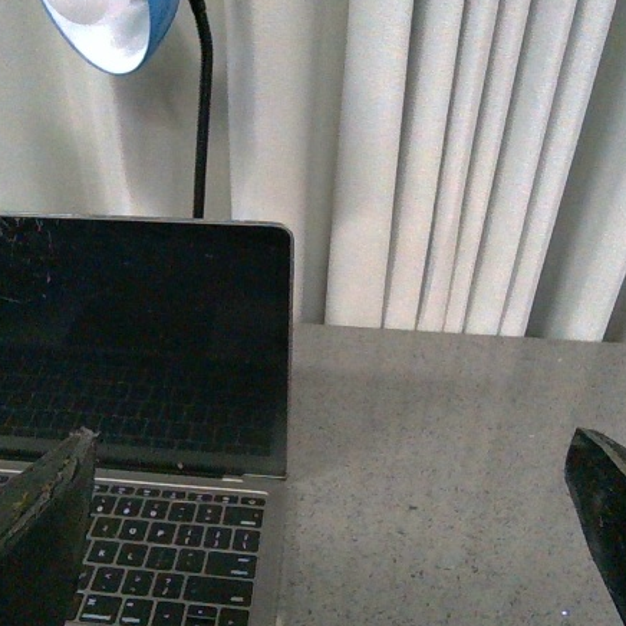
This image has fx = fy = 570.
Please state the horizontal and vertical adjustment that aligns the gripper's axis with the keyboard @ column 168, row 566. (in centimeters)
left 7.7 cm, down 24.5 cm

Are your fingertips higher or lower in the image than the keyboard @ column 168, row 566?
higher

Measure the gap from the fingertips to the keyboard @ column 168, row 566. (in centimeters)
30.1 cm

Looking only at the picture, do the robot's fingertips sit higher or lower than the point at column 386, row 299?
lower

